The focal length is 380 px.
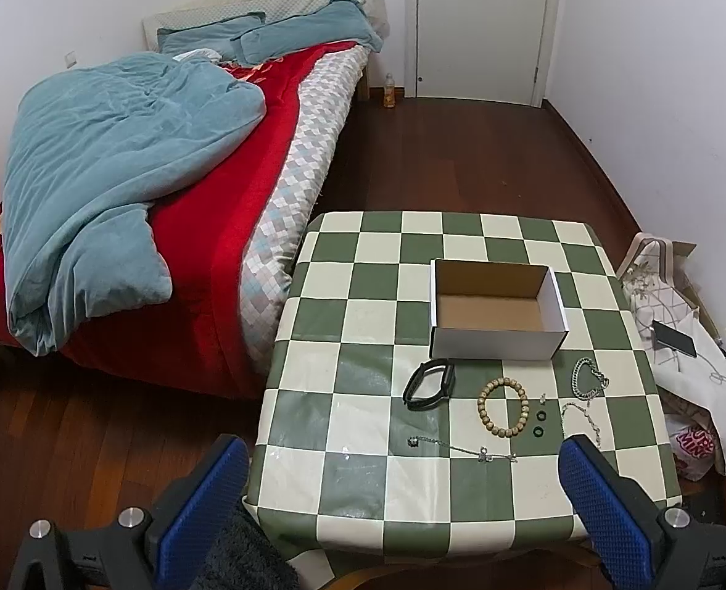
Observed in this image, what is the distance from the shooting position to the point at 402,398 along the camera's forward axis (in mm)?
468

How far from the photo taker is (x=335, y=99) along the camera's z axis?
1189 millimetres

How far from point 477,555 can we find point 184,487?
0.407 m

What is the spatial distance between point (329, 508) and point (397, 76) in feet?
8.078

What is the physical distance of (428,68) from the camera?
210.4cm

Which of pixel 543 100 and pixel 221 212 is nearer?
pixel 221 212

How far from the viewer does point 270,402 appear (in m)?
0.478

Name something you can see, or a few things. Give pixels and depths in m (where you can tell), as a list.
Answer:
- white door [485, 0]
- black wristband [430, 384]: 0.477 m
- green-and-white checked cloth [337, 482]: 0.401 m
- wooden bead bracelet [502, 406]
- thin silver necklace [461, 449]

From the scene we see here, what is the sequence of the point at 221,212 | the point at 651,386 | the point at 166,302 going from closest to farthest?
the point at 651,386, the point at 166,302, the point at 221,212

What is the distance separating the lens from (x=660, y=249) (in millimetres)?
812

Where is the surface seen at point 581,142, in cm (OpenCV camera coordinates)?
(115.7, -86.2, 168.8)

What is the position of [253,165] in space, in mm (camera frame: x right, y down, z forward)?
(-254, -298, 807)

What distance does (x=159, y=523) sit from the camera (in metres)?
0.065

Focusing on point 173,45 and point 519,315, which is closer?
point 519,315

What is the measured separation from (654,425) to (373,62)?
95.30 inches

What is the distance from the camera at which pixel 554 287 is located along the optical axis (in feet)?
1.567

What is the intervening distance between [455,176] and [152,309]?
1.365 meters

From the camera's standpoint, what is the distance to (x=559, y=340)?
0.444m
